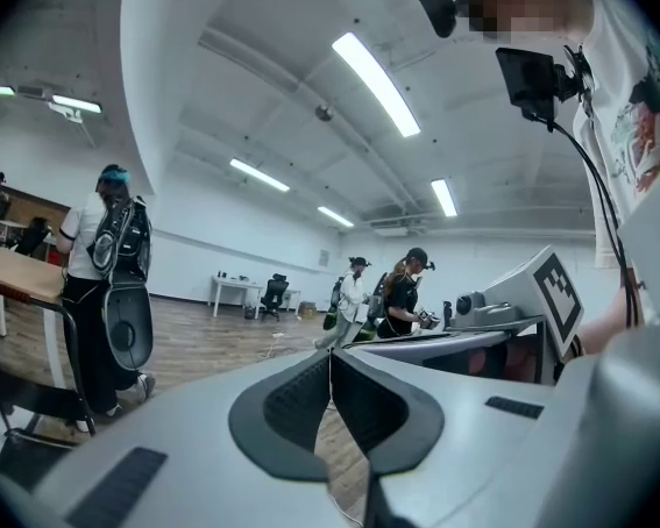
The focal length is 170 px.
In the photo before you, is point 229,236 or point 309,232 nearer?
point 229,236

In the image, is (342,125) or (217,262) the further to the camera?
(217,262)

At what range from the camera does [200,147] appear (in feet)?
9.149

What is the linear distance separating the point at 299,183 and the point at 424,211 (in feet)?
10.413

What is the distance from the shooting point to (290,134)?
8.725 ft

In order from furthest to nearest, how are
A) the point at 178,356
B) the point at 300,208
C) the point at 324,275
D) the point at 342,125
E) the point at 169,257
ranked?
the point at 324,275, the point at 300,208, the point at 169,257, the point at 342,125, the point at 178,356

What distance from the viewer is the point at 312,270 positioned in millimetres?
5983

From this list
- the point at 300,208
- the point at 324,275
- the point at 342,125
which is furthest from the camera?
the point at 324,275

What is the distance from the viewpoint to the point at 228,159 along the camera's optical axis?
3.257 meters

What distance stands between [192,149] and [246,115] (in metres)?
1.671

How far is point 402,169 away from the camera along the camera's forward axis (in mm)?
3195

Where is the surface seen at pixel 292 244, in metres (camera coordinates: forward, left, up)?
(5.349, 1.148, 0.595)

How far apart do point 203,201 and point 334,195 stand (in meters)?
3.295

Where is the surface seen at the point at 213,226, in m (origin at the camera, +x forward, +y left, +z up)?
(3.755, 2.821, 0.920)

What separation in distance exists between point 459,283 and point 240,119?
18.637ft

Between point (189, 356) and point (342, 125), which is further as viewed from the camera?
point (342, 125)

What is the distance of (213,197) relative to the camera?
3656 millimetres

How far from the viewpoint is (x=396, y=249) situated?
16.529 feet

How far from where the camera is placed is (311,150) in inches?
118.83

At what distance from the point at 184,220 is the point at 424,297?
6122 mm

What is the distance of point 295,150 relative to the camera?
120.49 inches

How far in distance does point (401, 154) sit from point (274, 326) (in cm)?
429.1

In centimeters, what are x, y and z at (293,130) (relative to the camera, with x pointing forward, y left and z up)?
(257.1, 60.9, 230.2)
